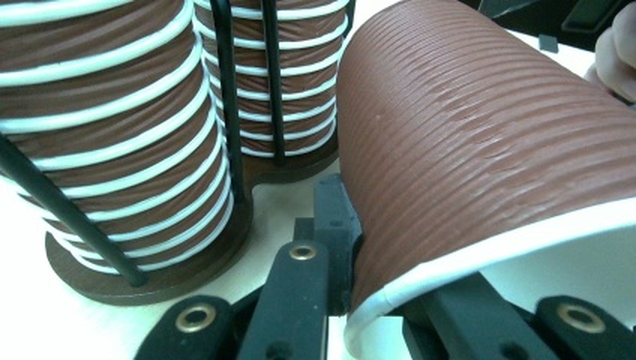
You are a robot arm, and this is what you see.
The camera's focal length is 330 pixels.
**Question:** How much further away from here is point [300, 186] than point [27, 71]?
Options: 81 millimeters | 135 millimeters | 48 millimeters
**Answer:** 135 millimeters

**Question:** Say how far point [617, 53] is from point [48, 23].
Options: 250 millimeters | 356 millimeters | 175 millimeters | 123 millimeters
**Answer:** 250 millimeters

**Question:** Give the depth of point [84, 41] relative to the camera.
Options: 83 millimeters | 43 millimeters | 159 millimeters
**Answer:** 83 millimeters

